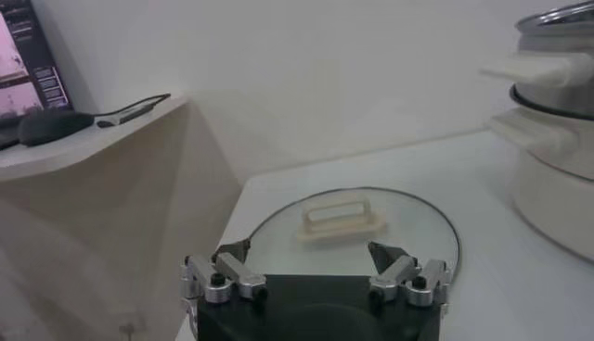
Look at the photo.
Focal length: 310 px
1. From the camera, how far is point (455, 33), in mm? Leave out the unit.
550
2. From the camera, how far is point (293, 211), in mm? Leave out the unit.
496
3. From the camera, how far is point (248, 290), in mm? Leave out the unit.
151
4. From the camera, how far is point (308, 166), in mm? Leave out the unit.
659
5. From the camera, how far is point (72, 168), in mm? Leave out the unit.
697
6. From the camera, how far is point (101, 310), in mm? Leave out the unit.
876
